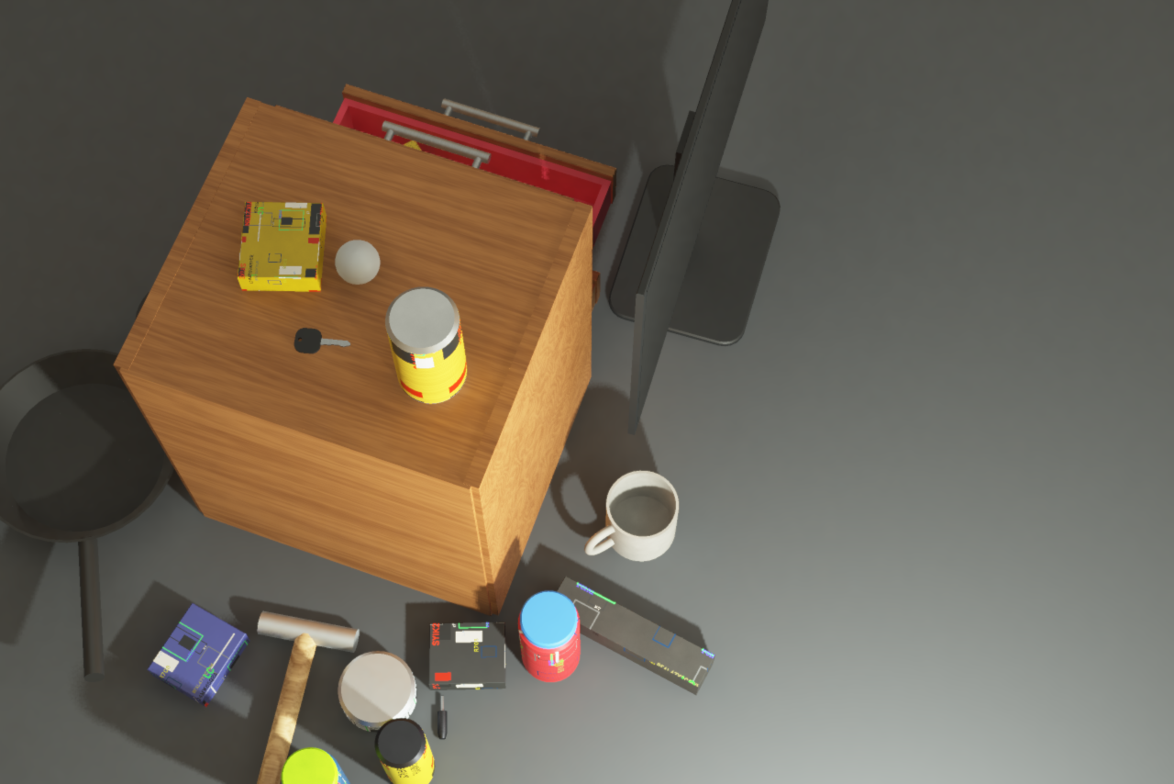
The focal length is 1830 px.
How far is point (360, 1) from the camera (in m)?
2.401
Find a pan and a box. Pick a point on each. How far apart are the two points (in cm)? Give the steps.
Pan: at (77, 465), depth ≈ 214.3 cm
Box: at (199, 655), depth ≈ 202.8 cm
Offset across the image ≈ 26.5 cm
Depth offset = 214.3 − 202.8 = 11.5 cm
Distance = √(offset across the image² + depth offset²) = √(26.5² + 11.5²) = 28.9 cm
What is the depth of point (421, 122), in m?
2.062
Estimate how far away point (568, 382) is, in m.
2.023
